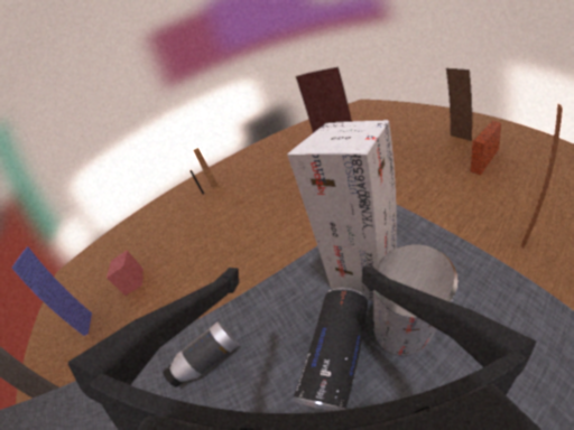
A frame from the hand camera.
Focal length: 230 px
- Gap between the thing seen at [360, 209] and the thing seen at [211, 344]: 5.8 inches
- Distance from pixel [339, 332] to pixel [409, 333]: 2.8 inches
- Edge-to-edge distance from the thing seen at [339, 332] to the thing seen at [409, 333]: 0.4 inches
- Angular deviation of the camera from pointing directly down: 56°
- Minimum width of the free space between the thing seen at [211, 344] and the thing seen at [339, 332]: 3.8 inches
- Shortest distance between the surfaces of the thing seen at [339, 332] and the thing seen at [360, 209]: 0.5 inches
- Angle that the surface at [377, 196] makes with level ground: 89°
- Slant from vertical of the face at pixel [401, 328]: 0°
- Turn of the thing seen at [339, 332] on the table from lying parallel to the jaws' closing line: 71°
